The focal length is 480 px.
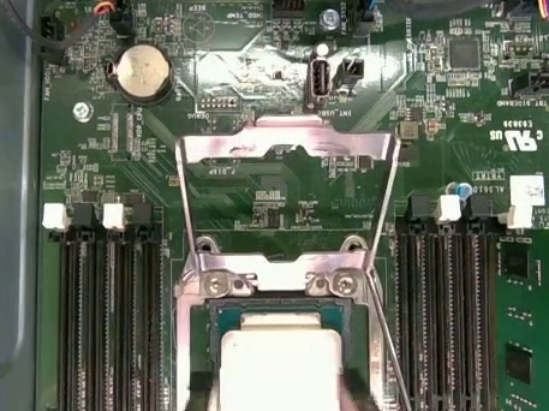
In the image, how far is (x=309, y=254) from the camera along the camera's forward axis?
171mm

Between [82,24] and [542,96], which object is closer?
[82,24]

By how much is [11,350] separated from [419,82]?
17.7cm

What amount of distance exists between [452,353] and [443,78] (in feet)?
0.34

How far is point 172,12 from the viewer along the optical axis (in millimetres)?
180

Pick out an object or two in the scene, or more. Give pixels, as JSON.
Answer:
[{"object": "cpu cover", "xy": [218, 147]}]

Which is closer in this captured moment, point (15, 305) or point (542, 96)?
point (15, 305)

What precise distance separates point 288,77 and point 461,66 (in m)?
0.07

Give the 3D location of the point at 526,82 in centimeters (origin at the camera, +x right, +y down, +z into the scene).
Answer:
(9.6, -4.7, 18.4)

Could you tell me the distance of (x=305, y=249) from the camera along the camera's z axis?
7.05 inches

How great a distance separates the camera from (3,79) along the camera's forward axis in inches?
6.05

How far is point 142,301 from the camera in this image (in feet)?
0.57

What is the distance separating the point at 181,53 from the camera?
180 mm

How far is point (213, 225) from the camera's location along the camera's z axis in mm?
178

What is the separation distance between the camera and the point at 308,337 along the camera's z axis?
0.17m

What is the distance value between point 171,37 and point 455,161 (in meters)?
0.12

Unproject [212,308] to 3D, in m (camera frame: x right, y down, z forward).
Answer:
(-0.023, 0.037, 0.172)
